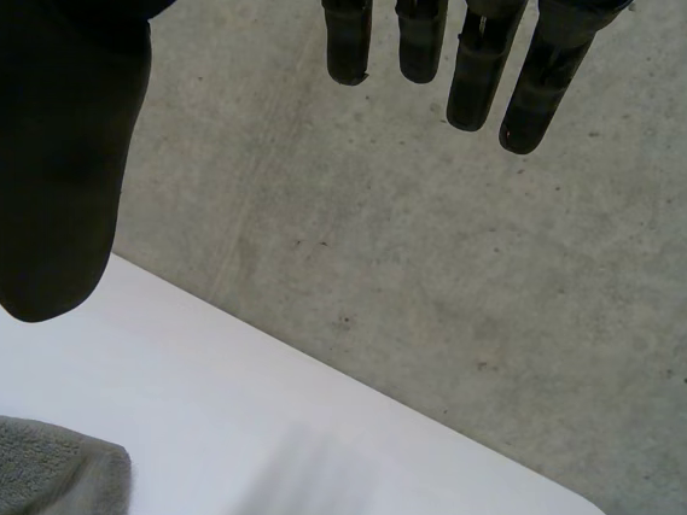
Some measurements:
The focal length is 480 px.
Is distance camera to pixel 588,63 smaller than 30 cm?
no
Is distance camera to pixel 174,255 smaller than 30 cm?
no
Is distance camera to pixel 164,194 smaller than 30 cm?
no
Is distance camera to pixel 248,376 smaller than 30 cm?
no
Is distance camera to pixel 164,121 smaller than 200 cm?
yes
